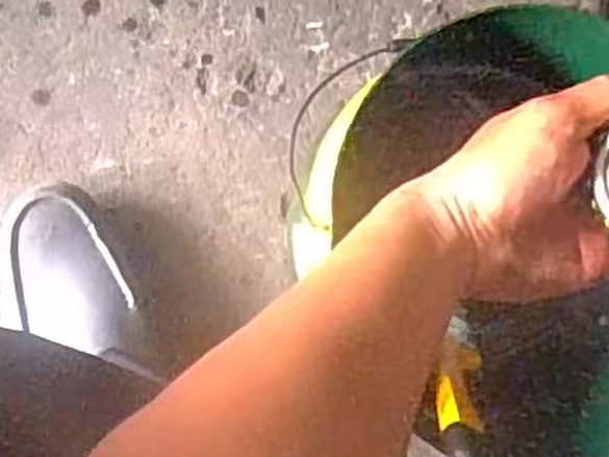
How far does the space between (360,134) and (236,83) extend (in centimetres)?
18.9

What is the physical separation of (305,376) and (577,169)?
205 mm

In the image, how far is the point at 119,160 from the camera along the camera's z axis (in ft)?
2.170

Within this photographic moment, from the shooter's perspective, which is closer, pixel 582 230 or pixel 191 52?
pixel 582 230

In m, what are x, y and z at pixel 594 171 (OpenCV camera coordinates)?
(0.140, -0.030, 0.447)

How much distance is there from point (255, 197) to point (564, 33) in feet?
0.843

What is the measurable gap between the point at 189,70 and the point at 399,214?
320mm

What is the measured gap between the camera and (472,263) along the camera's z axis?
43.3cm

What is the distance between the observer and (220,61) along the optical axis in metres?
0.681

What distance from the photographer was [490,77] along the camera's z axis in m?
0.565

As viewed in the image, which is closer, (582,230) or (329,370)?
(329,370)

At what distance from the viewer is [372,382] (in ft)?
1.102

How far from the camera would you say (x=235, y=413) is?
0.949 feet

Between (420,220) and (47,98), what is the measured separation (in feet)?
1.229

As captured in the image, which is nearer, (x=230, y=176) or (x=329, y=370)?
(x=329, y=370)

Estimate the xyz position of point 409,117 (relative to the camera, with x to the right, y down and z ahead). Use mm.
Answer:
(65, -73, 545)

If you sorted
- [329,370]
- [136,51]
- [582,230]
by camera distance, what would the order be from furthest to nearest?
[136,51], [582,230], [329,370]

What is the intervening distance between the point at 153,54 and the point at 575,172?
363 mm

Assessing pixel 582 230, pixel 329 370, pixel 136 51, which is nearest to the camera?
pixel 329 370

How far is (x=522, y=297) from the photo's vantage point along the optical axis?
460 mm

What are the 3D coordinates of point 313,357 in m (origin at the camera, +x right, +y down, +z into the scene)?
(0.002, 0.048, 0.318)

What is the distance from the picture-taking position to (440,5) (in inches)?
28.13

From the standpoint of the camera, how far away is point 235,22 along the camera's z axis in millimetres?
685
